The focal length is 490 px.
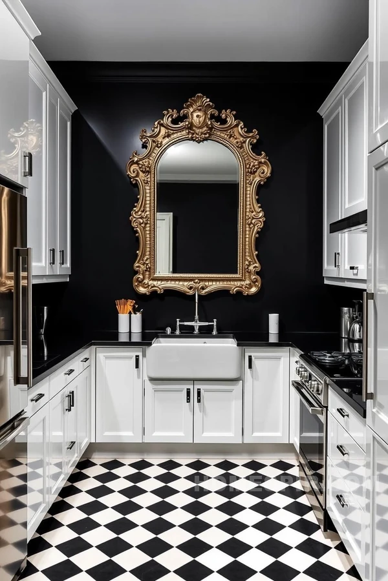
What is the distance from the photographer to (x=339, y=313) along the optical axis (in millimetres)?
3848

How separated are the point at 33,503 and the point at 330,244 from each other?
2.55 meters

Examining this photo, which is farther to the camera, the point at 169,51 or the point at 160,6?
the point at 169,51

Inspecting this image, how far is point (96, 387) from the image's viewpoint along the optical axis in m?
3.49

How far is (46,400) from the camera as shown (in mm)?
2441

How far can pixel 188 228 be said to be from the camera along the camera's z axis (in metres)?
3.88

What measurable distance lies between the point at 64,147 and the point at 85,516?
2.49 meters

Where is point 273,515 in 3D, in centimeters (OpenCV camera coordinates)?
(43, 123, 270)

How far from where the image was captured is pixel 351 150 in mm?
3061

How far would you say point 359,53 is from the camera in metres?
2.69

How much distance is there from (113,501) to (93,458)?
0.78 m

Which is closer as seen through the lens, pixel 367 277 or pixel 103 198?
pixel 367 277

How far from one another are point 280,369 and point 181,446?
0.92 meters

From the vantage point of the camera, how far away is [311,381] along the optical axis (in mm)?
2707

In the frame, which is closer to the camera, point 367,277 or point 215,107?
point 367,277

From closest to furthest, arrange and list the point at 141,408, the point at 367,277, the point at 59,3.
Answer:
the point at 367,277, the point at 59,3, the point at 141,408

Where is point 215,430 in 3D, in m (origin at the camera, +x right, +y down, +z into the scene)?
(0.15, 0.99, 3.49)

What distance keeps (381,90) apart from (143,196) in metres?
2.49

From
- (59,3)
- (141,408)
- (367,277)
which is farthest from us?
(141,408)

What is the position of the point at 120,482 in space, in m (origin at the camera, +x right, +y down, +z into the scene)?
(-0.47, 1.22, 3.13)

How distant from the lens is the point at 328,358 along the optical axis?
2.67 m

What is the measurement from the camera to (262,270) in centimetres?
393

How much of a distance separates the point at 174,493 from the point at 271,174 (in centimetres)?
244
